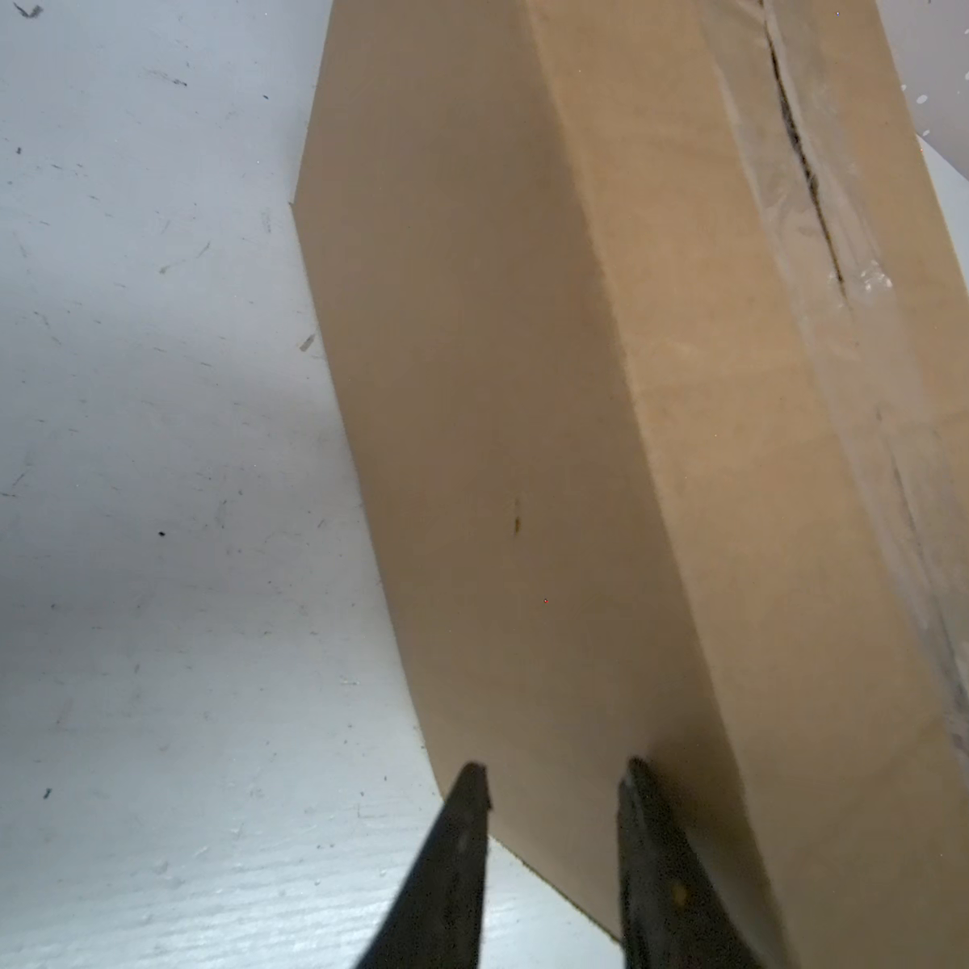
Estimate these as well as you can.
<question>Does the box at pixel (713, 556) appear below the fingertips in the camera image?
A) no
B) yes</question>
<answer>A</answer>
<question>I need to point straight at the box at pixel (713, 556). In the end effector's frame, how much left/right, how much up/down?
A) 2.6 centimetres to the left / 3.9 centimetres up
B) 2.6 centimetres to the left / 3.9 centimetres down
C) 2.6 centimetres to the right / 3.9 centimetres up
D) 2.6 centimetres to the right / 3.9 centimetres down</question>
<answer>C</answer>
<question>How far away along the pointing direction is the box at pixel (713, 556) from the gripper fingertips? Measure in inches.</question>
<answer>0.3 inches</answer>
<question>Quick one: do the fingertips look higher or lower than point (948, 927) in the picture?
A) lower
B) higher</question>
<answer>B</answer>
